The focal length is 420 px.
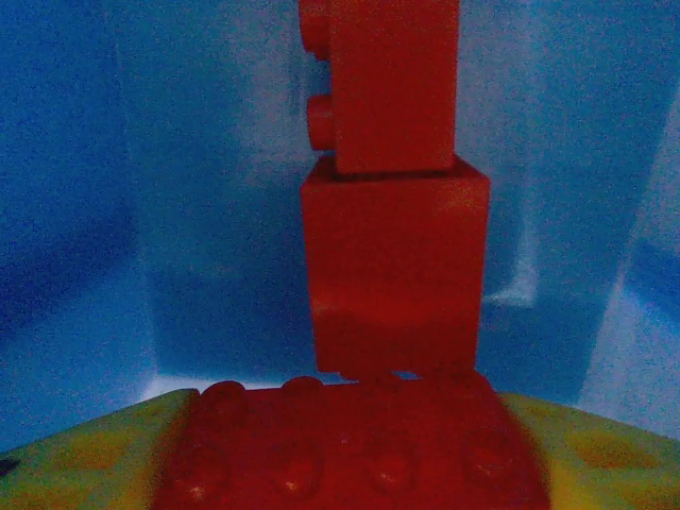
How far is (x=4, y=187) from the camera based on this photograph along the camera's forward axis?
0.234 ft

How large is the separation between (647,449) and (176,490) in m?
0.07

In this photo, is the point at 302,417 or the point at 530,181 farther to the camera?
the point at 530,181

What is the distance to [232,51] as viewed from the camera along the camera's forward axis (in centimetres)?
9.2

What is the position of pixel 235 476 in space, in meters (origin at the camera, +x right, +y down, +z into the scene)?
(-0.017, 0.035, 0.067)

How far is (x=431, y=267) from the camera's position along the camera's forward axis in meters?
0.08

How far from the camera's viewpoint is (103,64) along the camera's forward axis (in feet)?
0.30

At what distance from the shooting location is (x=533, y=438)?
71 mm

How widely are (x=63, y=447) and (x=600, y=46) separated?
0.424 ft

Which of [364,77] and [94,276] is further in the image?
[94,276]

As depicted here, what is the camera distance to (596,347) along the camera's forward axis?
0.375 ft

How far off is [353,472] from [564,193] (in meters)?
0.08

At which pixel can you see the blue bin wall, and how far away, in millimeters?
(138, 213), 107 millimeters

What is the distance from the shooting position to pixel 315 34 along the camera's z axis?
0.232 feet

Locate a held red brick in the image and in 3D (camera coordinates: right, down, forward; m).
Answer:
[351,452], at (0.002, 0.033, 0.070)

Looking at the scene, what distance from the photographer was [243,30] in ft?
0.30

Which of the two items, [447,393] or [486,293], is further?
[486,293]

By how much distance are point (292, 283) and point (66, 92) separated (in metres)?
0.07

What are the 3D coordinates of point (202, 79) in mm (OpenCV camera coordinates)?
(-32, -41, 95)
